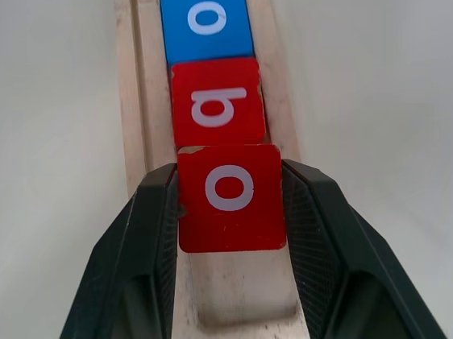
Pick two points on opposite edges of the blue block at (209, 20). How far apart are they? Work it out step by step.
True span ≈ 3.4 cm
Edges: (162, 26), (247, 16)
Span in the image = √((247 − 162)² + (26 − 16)²) = 86 px
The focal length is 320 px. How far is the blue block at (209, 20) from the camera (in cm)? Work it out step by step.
Depth = focal length × true span ÷ span in the image = 320 × 3.4 ÷ 86 = 12.7 cm
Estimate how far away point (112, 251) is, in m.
0.062
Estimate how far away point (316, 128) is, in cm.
11.5
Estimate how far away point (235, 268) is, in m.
0.108
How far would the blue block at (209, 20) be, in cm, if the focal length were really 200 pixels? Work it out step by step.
Depth = focal length × true span ÷ span in the image = 200 × 3.4 ÷ 86 = 7.9 cm
